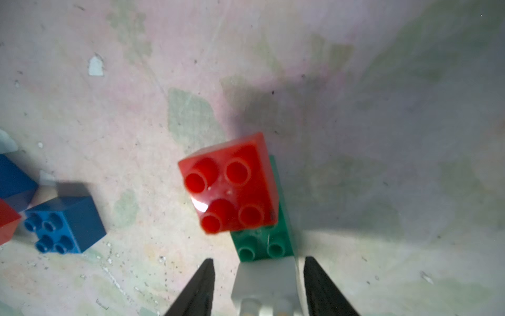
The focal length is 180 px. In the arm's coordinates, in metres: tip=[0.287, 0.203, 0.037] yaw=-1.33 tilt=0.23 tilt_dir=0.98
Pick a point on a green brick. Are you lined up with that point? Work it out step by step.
Green brick: at (262, 246)
Where the gripper would land: (255, 260)
Gap right in the picture: about 0.004 m
Gap up in the picture: about 0.007 m
Picture right, in the arm's axes = (cos(yaw), sin(yaw)) = (cos(-1.33), sin(-1.33)) = (0.238, -0.971)
Picture up, in the arm's axes = (-sin(yaw), cos(yaw)) = (0.971, 0.238)
Move = gap right * picture right + gap up * picture up = 0.004 * (0.238, -0.971) + 0.007 * (0.971, 0.238) = (0.008, -0.002) m
Goal = tip + move = (0.287, 0.203) + (0.008, -0.002) = (0.295, 0.201) m
Length of the move = sqrt(0.008^2 + (-0.002)^2) = 0.008 m
Lined up (within 0.02 m)? 0.008 < 0.02, so yes
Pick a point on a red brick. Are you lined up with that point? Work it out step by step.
Red brick: at (232, 186)
Where the gripper would land: (255, 260)
Gap right in the picture: about -0.008 m
Gap up in the picture: about 0.045 m
Picture right, in the arm's axes = (cos(yaw), sin(yaw)) = (cos(-1.33), sin(-1.33)) = (0.238, -0.971)
Picture up, in the arm's axes = (-sin(yaw), cos(yaw)) = (0.971, 0.238)
Move = gap right * picture right + gap up * picture up = -0.008 * (0.238, -0.971) + 0.045 * (0.971, 0.238) = (0.042, 0.018) m
Goal = tip + move = (0.287, 0.203) + (0.042, 0.018) = (0.329, 0.221) m
Length of the move = sqrt(0.042^2 + 0.018^2) = 0.046 m
Lined up (within 0.02 m)? 0.046 >= 0.02, so no
